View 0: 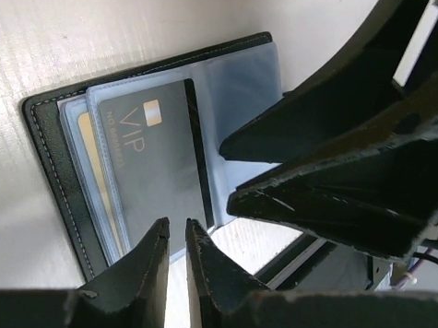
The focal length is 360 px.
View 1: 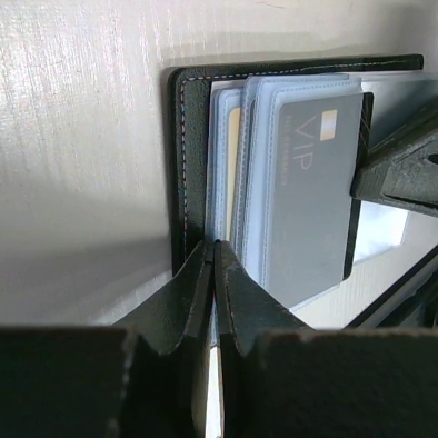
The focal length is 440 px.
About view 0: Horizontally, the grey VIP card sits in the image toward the left.
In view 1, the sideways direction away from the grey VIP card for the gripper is left.
